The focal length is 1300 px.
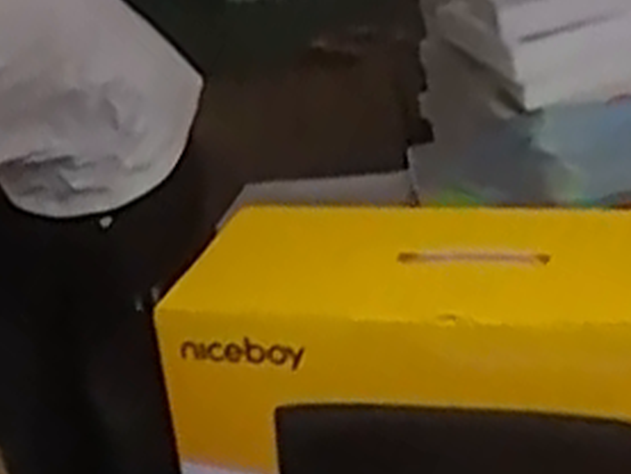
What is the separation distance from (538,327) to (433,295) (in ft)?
0.374

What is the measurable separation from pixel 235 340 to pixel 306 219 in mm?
201

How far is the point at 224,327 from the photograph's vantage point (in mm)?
909

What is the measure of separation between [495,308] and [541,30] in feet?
2.989

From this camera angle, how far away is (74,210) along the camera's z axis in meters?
2.006

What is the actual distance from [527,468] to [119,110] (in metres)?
1.142

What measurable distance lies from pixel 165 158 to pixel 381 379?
3.433ft

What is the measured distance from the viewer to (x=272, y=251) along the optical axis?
1.093 metres

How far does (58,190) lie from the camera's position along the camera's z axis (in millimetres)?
2011

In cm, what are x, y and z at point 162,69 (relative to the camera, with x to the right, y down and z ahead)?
(-22.4, -24.5, 194.5)

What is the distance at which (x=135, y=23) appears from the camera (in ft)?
6.440

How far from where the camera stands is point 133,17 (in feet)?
6.420

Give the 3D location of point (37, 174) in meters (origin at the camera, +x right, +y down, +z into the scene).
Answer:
(-0.425, -0.095, 2.025)

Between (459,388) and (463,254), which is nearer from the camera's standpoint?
(459,388)

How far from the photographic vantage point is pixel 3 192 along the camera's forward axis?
207.4 centimetres

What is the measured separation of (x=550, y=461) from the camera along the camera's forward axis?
2.862ft

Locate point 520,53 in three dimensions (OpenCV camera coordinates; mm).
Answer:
(285, -254, 1819)

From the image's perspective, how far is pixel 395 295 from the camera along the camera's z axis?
39.32 inches

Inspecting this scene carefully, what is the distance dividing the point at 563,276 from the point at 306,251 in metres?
0.241
